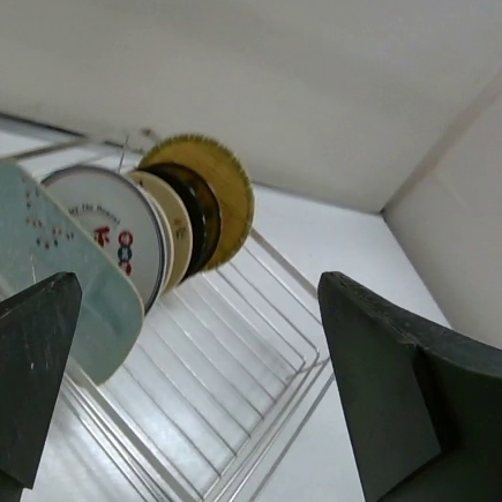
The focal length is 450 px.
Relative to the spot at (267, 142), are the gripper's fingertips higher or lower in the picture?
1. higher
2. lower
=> 2
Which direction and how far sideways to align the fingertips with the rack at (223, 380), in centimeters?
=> right: 1.7 cm
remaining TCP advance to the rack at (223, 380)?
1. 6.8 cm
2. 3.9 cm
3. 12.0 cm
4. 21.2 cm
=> 3
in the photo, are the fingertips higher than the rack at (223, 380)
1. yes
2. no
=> 1
